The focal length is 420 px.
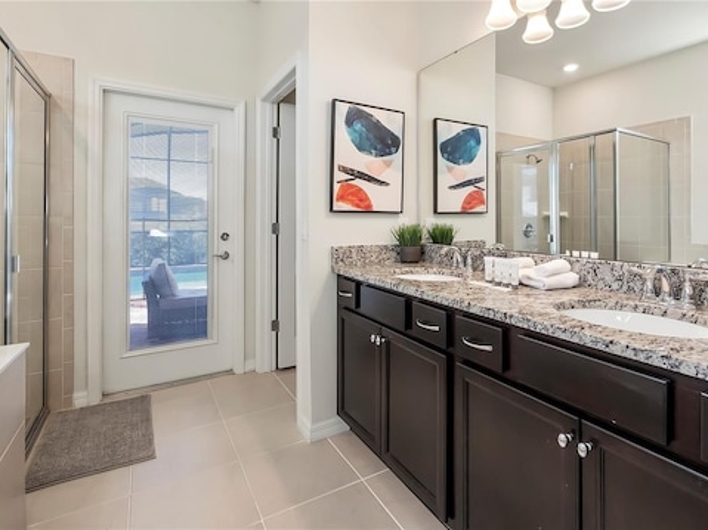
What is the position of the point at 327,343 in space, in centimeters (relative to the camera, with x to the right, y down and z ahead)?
(-13, 42, 227)

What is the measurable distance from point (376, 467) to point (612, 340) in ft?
4.74

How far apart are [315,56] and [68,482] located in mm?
2255

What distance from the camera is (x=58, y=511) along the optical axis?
5.81 ft

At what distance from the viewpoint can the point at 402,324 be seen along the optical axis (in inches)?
64.6

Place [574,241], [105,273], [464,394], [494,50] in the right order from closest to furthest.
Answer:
[464,394] < [574,241] < [494,50] < [105,273]

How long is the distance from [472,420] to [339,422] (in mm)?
1159

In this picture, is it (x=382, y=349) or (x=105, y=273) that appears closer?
(x=382, y=349)

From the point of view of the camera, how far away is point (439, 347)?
4.73 ft

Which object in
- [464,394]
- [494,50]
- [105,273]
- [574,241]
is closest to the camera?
[464,394]

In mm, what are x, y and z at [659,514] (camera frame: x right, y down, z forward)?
(610, 497, 778)

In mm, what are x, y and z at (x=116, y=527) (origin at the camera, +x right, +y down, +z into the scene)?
(-877, 981, 1660)

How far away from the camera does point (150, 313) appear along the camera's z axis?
3.02 m

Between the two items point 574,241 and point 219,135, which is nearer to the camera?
point 574,241

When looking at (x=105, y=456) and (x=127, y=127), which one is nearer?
(x=105, y=456)

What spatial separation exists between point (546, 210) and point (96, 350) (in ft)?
9.08

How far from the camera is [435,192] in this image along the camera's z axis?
242 cm

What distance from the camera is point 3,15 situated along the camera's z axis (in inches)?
101

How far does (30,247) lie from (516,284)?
99.9 inches

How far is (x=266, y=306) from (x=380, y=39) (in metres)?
1.93

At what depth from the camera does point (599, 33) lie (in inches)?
61.8

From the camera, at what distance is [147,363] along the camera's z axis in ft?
9.88

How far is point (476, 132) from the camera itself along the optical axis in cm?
217
